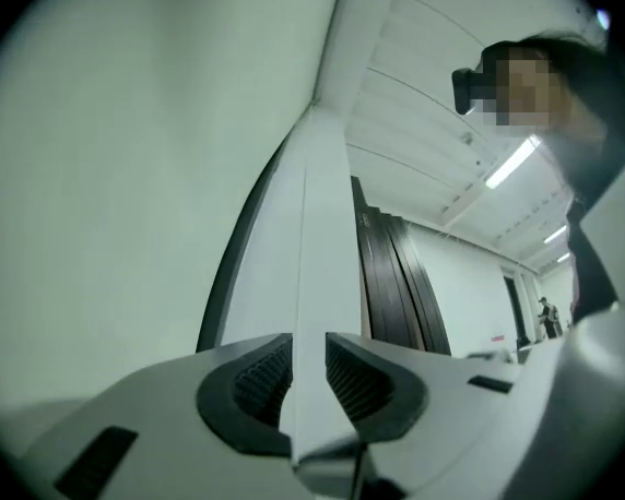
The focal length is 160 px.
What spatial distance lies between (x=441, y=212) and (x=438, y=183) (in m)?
0.619

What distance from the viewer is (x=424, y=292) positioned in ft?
1.958

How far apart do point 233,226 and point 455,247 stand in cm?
343.9

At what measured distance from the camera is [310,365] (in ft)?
0.788

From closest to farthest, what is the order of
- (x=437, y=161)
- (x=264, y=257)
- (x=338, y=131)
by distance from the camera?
(x=264, y=257) → (x=338, y=131) → (x=437, y=161)

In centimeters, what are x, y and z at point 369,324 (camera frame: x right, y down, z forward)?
(14.3, 18.6, 37.8)

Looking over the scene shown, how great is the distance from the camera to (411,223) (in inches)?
91.99

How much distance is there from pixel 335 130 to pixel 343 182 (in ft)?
1.583

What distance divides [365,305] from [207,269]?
1.188 feet

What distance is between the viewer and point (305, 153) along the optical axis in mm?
548

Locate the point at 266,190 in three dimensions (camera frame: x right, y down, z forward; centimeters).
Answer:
(-11.8, -15.2, 39.7)

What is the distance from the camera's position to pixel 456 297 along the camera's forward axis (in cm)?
187.3

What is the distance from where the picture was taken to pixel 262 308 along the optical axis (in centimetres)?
26.7

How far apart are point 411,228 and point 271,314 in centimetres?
262.2

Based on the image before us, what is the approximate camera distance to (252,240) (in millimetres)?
325

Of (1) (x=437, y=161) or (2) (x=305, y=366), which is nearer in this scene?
(2) (x=305, y=366)

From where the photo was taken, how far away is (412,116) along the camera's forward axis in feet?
3.834

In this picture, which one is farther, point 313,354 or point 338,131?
point 338,131

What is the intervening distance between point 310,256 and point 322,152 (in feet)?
1.524

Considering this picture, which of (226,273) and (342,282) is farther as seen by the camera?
(342,282)

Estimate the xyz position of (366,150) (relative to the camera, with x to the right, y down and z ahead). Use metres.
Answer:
(0.575, -1.058, 1.549)

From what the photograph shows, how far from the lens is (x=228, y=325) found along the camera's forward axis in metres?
0.237

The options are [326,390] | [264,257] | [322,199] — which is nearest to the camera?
[326,390]
